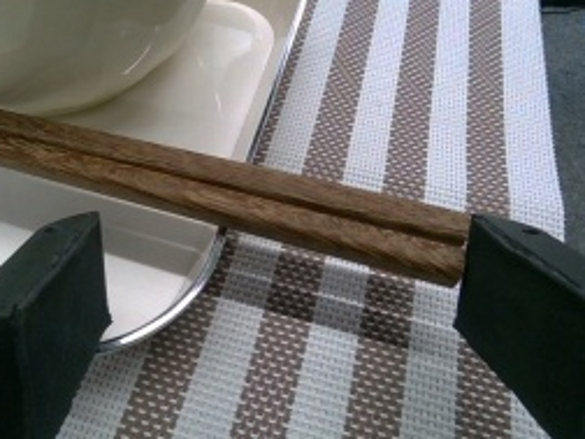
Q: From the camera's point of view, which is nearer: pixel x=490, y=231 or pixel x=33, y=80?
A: Pixel x=490, y=231.
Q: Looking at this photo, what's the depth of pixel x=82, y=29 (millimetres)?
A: 103 mm.
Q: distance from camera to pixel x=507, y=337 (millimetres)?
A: 83 mm.
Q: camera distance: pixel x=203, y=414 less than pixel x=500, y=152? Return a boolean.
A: True
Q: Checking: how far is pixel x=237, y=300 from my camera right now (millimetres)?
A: 122 mm.
